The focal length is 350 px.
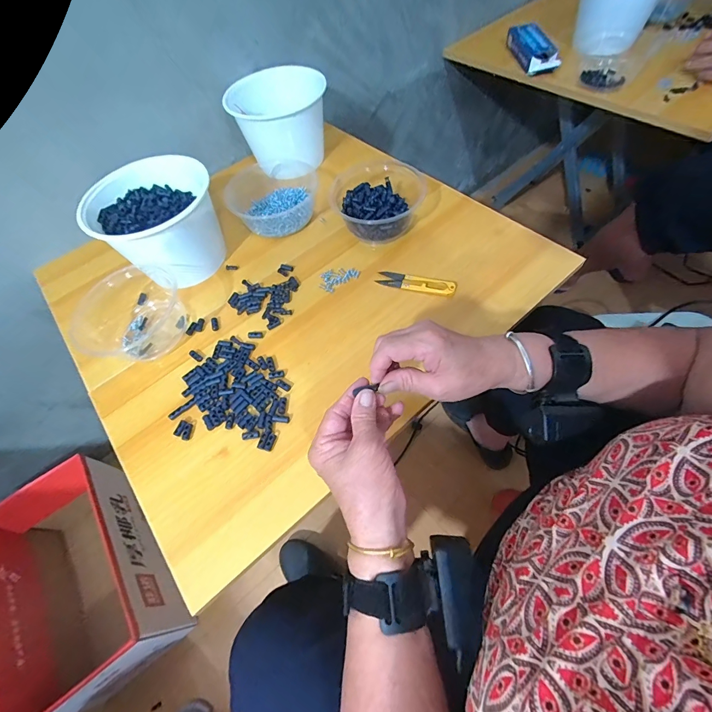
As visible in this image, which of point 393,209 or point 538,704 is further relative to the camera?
point 393,209

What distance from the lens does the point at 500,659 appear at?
197 millimetres

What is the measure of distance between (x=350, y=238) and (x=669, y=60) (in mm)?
581

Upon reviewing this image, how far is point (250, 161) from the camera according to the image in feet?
2.084

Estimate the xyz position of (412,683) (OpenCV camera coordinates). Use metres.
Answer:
(0.036, 0.210, 0.225)

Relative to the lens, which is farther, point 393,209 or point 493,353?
point 393,209

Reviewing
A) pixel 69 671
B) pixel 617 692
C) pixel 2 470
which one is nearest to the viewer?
pixel 617 692

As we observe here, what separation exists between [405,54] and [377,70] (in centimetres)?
6.6

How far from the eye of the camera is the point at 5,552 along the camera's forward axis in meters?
0.655

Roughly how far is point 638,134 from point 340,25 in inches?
23.23

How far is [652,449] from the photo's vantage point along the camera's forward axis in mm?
225

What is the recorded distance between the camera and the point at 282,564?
72.2 cm

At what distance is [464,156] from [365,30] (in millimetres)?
473

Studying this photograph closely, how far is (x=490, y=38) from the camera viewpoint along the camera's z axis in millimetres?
643

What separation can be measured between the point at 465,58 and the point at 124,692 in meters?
1.348

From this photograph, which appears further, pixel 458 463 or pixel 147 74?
pixel 458 463

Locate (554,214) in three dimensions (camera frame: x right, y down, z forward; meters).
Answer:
(0.570, -0.408, 1.011)

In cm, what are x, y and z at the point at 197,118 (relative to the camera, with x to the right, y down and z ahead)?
(-25.4, -38.1, 56.3)

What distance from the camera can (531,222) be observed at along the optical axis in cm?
105.6

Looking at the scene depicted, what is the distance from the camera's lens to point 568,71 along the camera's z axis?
0.585 m

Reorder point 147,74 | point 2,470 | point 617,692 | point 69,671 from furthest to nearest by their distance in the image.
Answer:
point 2,470 → point 69,671 → point 147,74 → point 617,692

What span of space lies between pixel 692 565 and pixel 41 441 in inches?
39.81

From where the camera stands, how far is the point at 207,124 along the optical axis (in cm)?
57.4
